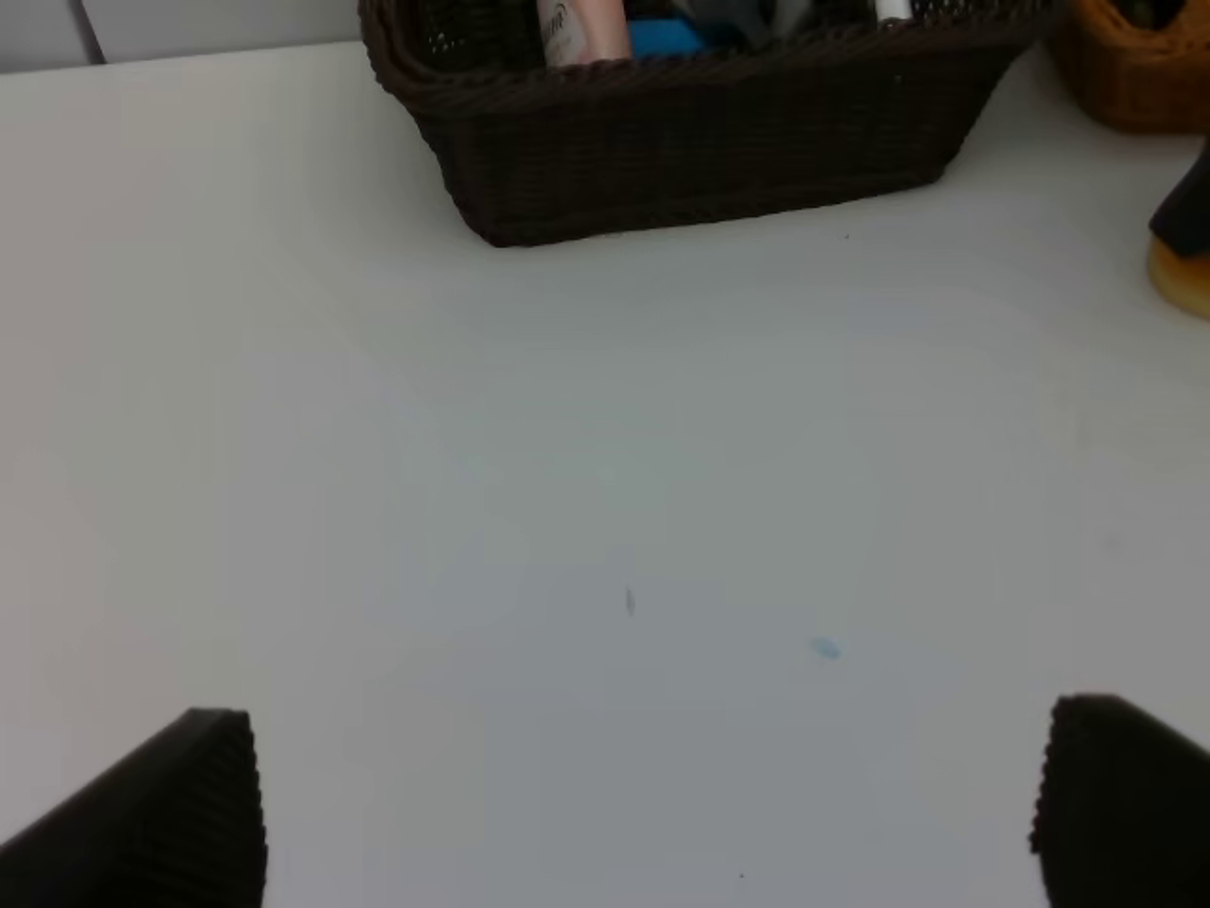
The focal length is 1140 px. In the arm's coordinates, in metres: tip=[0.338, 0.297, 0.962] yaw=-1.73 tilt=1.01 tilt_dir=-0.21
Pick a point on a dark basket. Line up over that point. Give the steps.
Dark basket: at (700, 133)
Where the gripper would land: below the image
Gap right in the image ≈ 0.054 m
Gap up in the image ≈ 0.356 m
Image right, in the arm's axes = (cos(yaw), sin(yaw)) = (cos(-1.73), sin(-1.73)) = (-0.159, -0.987)
Image up, in the arm's axes = (-sin(yaw), cos(yaw)) = (0.987, -0.159)
Move = gap right · image right + gap up · image up = 0.054 · (-0.159, -0.987) + 0.356 · (0.987, -0.159) = (0.343, -0.110) m
Target = tip + move = (0.338, 0.297) + (0.343, -0.110) = (0.681, 0.187) m
Distance to move = √(0.343² + (-0.110)²) = 0.360 m
Lined up already (within 0.02 m)? 0.360 ≥ 0.02, so no
